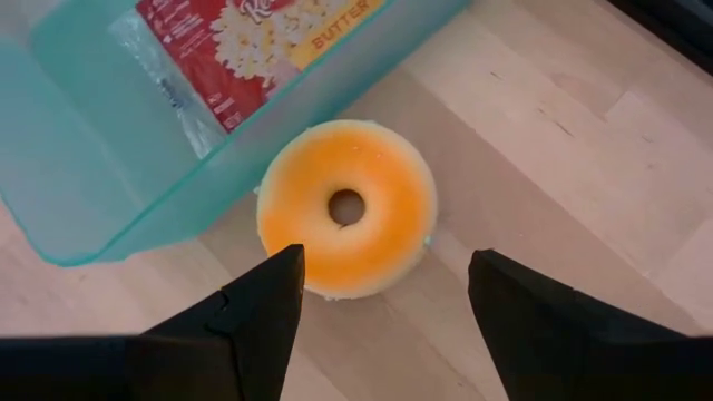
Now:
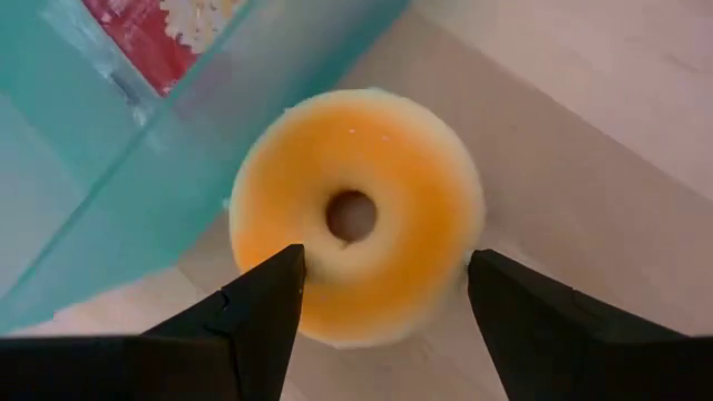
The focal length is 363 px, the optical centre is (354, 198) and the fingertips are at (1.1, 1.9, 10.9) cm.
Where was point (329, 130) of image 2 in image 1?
[339, 146]
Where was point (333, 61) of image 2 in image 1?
[344, 98]
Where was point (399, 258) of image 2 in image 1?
[379, 238]
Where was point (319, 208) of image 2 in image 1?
[324, 201]
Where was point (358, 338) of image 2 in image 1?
[344, 292]
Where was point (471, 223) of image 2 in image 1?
[430, 217]
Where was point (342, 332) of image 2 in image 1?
[334, 287]
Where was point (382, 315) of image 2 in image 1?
[363, 277]
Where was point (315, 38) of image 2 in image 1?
[339, 83]
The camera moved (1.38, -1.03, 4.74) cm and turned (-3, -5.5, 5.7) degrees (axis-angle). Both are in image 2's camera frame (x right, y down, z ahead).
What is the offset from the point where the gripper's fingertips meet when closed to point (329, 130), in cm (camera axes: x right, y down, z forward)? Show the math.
Same point in image 1: (339, 146)
Lens distortion: small
Corrected for the turn = (339, 146) rotated by (3, 5.5, -5.7) degrees = (368, 126)
Parallax in x = 368 - 329 = 39 px
Pixels from centre = 368 - 354 = 14 px
Depth = (focal length * move right - pixels from centre * move ahead) / parallax = (363 * 1.38 - 14 * 4.74) / 39 = (500.94 - 66.36) / 39 = 434.58 / 39 = 11.1 cm
Right of the camera = (x - centre x) * depth / focal length = (329 - 354) * 11.1 / 363 = -0.8 cm
Down from the camera = (y - centre y) * depth / focal length = (130 - 198) * 11.1 / 363 = -2.1 cm
Offset = (right, down, depth) - fingertips = (-0.8, -2.1, 11.1) - (1.1, 1.9, 10.9) = (-1.9, -4.0, 0.2) cm
Between the fingers? no
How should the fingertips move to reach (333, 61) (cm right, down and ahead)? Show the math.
Same point in image 1: (344, 98)
Lens distortion: small
Corrected for the turn = (344, 98) rotated by (3, 5.5, -5.7) degrees = (368, 77)
Parallax in x = 368 - 333 = 35 px
Pixels from centre = 368 - 354 = 14 px
Depth = (focal length * move right - pixels from centre * move ahead) / parallax = (363 * 1.38 - 14 * 4.74) / 35 = (500.94 - 66.36) / 35 = 434.58 / 35 = 12.4 cm
Right of the camera = (x - centre x) * depth / focal length = (333 - 354) * 12.4 / 363 = -0.7 cm
Down from the camera = (y - centre y) * depth / focal length = (61 - 198) * 12.4 / 363 = -4.7 cm
Offset = (right, down, depth) - fingertips = (-0.7, -4.7, 12.4) - (1.1, 1.9, 10.9) = (-1.8, -6.6, 1.5) cm
Between the fingers? no
